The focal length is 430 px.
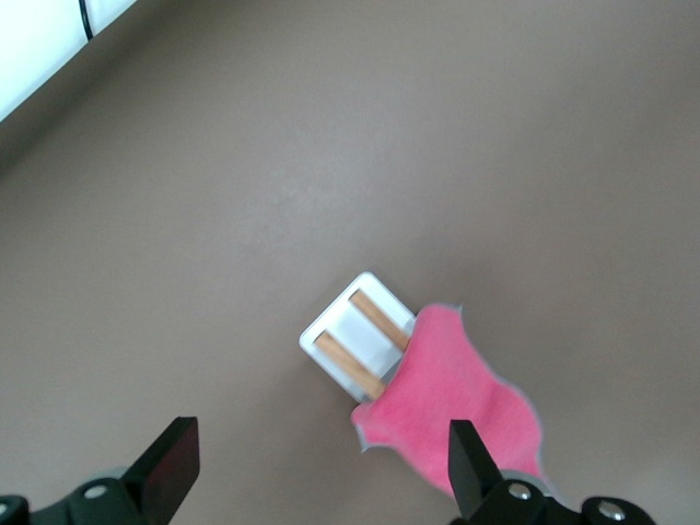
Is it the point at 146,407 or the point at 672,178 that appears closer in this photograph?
the point at 146,407

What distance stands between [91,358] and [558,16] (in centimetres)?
63.0

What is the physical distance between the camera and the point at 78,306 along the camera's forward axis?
1.435ft

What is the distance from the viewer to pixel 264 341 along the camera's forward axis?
1.478 feet

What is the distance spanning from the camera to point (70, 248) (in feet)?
1.43

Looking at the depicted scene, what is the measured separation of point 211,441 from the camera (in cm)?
44.7

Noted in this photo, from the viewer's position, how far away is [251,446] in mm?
450

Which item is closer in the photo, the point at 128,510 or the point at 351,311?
the point at 128,510

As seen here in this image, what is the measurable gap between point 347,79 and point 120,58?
0.779ft

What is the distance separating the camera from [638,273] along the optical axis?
1.571 feet

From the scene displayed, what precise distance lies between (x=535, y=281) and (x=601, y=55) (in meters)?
0.27

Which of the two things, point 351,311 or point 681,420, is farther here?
point 681,420

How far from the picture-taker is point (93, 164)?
43.8cm

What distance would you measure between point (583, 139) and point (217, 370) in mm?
477

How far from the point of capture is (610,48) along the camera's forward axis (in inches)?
18.75

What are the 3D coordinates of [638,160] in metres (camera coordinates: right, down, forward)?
(0.325, -0.122, 0.479)

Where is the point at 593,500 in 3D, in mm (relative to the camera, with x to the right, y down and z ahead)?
(57, 55, 100)

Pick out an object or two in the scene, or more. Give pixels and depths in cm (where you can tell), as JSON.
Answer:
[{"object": "rack", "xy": [328, 334]}, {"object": "towel", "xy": [459, 399], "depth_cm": 34.9}, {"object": "white strip", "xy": [45, 45], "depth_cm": 41.1}]
